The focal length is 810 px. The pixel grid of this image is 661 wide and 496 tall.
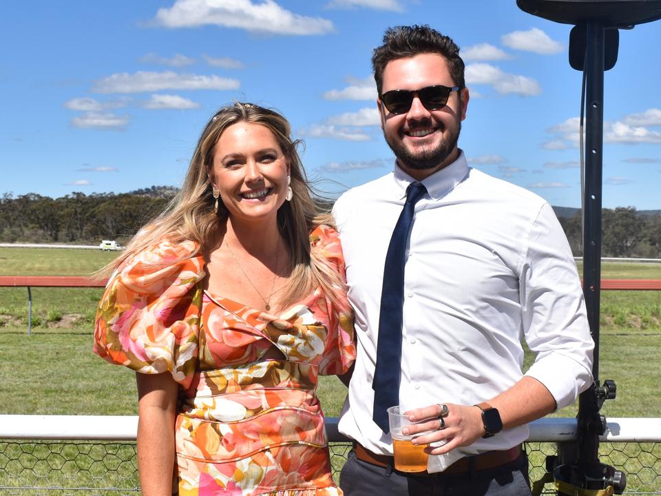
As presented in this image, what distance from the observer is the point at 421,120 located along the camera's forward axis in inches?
87.7

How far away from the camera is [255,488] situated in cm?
211

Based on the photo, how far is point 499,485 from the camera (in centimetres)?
215

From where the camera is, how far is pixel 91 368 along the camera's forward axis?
9701mm

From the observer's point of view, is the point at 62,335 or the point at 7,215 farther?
the point at 7,215

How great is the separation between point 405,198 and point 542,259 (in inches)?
16.8

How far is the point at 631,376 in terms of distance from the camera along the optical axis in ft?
31.3

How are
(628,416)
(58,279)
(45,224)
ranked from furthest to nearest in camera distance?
1. (45,224)
2. (58,279)
3. (628,416)

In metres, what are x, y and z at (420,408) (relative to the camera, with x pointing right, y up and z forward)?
(0.21, -0.37, 1.88)

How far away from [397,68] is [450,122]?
0.21 m

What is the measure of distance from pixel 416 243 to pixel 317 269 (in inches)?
12.3

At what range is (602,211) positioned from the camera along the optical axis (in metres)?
2.33

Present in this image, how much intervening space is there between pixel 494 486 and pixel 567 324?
473 millimetres

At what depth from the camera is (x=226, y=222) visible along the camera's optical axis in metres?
2.43

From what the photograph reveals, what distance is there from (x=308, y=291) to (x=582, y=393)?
840 mm

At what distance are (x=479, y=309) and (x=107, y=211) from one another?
6993cm

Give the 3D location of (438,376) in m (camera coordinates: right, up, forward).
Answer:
(0.28, -0.34, 2.13)

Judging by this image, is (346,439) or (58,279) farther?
(58,279)

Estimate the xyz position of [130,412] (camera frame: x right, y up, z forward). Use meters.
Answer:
(-1.78, -1.46, 7.22)

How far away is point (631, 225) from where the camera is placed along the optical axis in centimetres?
5858

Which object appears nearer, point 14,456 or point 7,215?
point 14,456

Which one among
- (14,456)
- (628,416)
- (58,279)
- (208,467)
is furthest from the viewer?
(58,279)

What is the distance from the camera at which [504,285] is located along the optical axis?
2141 millimetres
